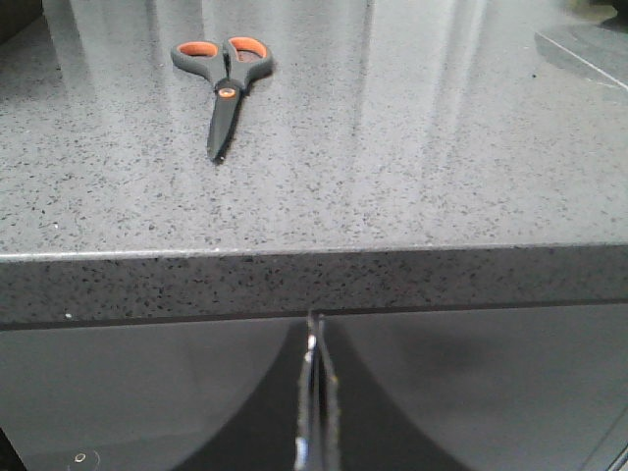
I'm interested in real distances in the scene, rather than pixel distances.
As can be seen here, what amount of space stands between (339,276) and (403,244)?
0.034 m

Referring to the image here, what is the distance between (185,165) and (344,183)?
0.089 meters

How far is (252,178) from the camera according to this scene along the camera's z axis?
264 millimetres

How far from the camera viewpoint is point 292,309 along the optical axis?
0.235m

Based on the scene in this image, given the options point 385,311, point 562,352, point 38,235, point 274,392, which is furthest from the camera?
point 562,352

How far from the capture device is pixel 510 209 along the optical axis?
0.252m

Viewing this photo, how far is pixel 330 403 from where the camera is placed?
3.09 inches

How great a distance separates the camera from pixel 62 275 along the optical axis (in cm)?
21.1

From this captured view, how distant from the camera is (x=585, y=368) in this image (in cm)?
28.3

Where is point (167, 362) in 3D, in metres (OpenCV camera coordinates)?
(-0.073, 0.070, 0.245)

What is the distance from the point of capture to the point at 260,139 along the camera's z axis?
0.984 feet

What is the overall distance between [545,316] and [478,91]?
198 mm

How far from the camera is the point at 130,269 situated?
0.699 ft

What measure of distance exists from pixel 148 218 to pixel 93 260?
0.107 feet

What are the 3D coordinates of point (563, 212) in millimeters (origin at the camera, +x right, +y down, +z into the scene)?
(131, -6, 253)

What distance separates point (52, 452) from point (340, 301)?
0.616 ft

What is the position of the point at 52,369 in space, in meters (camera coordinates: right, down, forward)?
(-0.127, 0.072, 0.240)

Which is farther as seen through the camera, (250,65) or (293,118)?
(250,65)

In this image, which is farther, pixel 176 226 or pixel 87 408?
pixel 87 408

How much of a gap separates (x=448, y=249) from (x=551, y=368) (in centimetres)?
11.8

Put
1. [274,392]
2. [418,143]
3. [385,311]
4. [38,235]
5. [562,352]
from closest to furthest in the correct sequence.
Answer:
1. [274,392]
2. [38,235]
3. [385,311]
4. [562,352]
5. [418,143]

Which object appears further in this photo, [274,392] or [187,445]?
[187,445]

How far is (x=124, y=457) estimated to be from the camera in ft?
0.929
